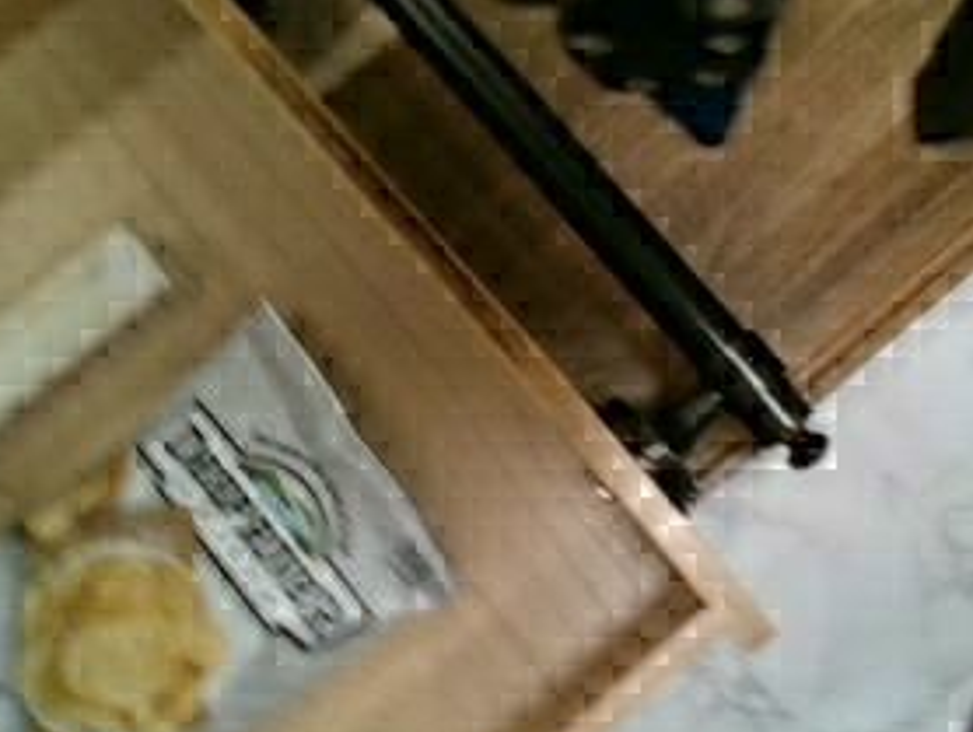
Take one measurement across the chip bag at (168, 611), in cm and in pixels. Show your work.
Physical size ≈ 10.4 cm
Endpoints: (71, 490), (257, 722)
Apparent size = sqrt((257 - 71)^2 + (722 - 490)^2) = 297 px
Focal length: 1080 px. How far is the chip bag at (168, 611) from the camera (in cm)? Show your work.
Depth = focal length * physical size / apparent size = 1080 * 10.4 / 297 = 37.8 cm
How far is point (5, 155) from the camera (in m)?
0.412
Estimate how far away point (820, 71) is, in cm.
43.6
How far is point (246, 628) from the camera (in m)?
0.374
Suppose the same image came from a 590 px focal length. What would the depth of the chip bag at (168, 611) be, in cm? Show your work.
Depth = focal length * physical size / apparent size = 590 * 10.4 / 297 = 20.7 cm
